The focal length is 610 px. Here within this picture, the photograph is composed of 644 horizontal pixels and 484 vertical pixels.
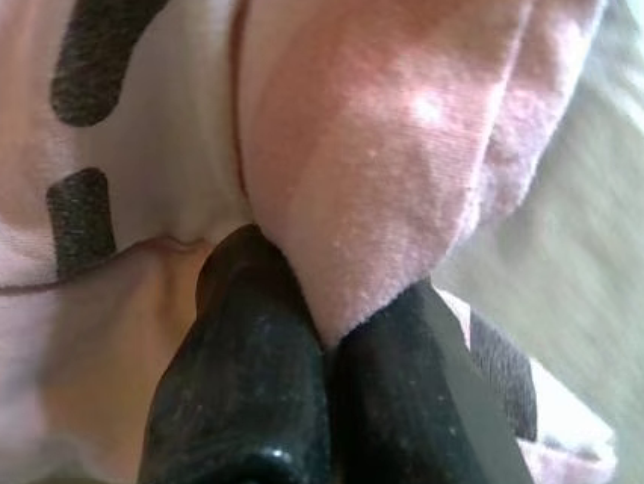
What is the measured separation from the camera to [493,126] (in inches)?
2.46

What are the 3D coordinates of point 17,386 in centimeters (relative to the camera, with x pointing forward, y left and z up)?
(9.5, 4.9, -2.3)

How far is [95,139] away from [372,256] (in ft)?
0.135

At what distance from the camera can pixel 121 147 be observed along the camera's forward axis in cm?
7.9

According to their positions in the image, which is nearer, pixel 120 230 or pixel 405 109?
pixel 405 109

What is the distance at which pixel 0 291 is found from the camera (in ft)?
0.289

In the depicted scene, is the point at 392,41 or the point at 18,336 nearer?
the point at 392,41

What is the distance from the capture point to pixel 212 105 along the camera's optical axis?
0.240 feet

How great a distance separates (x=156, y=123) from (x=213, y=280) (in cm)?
2.3

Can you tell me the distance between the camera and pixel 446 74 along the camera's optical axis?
0.191 feet

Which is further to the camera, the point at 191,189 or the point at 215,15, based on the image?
the point at 191,189

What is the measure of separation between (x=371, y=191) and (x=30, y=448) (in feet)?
0.260

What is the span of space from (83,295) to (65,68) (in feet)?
0.128

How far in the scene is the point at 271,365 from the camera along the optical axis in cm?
5.6

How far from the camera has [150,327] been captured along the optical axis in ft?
0.321

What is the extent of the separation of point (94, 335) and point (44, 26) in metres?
0.051

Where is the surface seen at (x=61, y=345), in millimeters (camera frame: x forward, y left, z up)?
(95, 42, -17)

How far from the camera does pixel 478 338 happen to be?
94 mm

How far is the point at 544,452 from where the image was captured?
9.5cm

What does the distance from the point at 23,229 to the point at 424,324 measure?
5.7 centimetres

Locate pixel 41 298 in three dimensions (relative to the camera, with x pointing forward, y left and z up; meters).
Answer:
(0.090, 0.043, -0.009)
